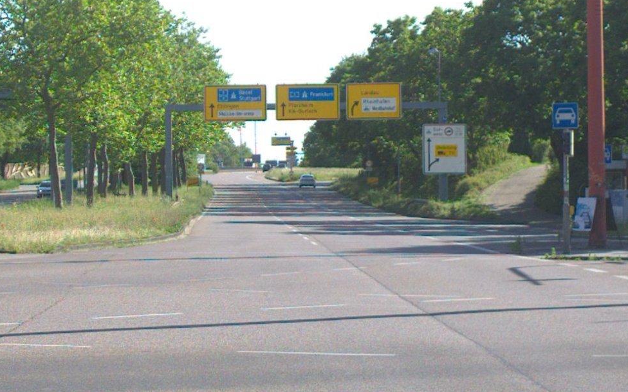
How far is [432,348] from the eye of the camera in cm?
2069

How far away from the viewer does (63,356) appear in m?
19.6

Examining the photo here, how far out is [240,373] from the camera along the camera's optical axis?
60.0ft

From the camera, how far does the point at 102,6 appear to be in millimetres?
79667

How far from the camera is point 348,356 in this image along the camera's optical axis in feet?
65.4

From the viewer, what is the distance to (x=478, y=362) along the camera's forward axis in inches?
756

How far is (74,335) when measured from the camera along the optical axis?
22.2 m

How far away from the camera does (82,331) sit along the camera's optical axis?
23049 millimetres

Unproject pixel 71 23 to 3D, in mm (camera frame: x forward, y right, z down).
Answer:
(79313, -8767, -6204)

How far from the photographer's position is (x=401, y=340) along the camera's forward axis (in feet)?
70.9
